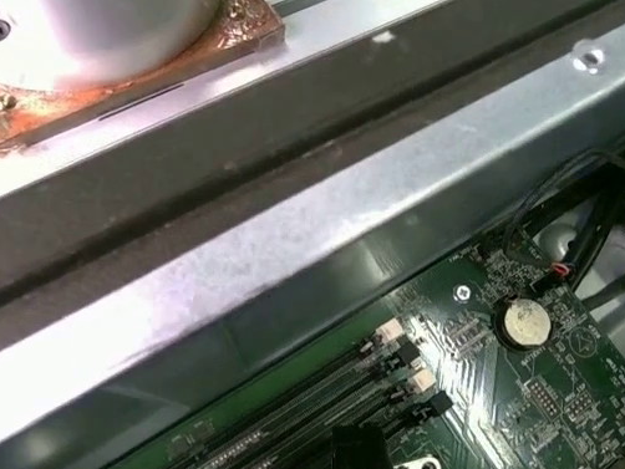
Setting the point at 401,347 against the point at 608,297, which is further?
the point at 608,297

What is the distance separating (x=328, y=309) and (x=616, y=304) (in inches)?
5.88

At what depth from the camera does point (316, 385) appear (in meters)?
0.181

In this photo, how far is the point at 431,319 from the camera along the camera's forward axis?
0.647 ft

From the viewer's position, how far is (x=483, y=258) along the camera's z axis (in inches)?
8.20

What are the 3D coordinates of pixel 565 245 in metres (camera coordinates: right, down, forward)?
(0.120, 0.005, 0.229)

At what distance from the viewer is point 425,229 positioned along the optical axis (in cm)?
13.9

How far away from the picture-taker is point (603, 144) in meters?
0.207

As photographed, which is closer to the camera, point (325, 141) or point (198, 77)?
point (325, 141)

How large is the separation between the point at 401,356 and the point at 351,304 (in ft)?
0.089

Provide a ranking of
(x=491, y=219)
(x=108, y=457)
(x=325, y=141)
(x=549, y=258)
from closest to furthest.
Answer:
(x=325, y=141)
(x=108, y=457)
(x=491, y=219)
(x=549, y=258)

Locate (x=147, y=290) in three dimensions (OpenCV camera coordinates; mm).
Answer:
(-14, 5, 42)

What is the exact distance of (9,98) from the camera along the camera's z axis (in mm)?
230

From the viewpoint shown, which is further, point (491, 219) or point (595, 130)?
point (491, 219)

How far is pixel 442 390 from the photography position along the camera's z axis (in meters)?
0.172

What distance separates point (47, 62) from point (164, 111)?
0.053 metres

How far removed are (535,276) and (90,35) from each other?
8.52 inches

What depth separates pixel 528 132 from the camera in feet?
0.171

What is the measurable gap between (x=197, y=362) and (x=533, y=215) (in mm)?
186

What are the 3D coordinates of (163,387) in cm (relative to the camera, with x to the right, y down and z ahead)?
(-3.4, 3.5, 11.3)

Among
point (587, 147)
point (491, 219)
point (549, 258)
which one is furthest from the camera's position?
point (549, 258)

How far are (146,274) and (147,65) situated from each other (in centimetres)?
22.4

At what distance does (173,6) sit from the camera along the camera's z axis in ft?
0.755
